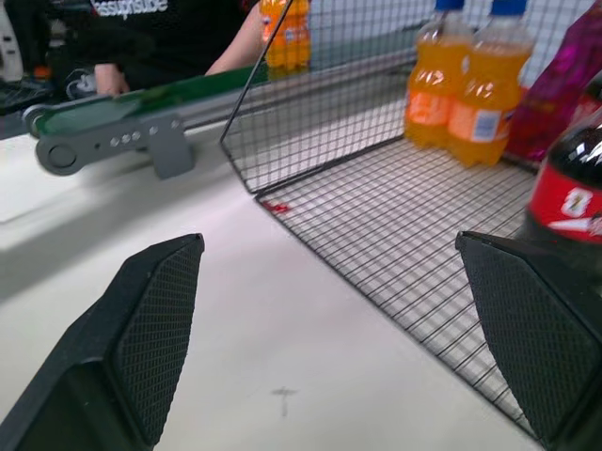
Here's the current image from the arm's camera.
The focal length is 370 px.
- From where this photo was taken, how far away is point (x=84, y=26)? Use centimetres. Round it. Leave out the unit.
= 32
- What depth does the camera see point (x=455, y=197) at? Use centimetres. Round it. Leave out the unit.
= 37
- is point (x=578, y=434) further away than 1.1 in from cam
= yep
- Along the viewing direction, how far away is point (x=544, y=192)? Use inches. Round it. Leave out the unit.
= 9
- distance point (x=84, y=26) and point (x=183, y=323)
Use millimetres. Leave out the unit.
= 346
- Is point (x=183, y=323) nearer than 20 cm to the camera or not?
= yep
